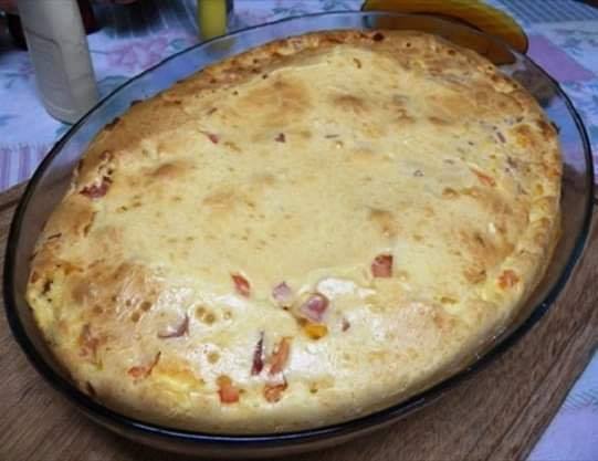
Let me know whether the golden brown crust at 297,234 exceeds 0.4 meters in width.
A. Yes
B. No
B. No
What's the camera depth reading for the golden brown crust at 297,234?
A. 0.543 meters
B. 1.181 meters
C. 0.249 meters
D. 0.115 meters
A. 0.543 meters
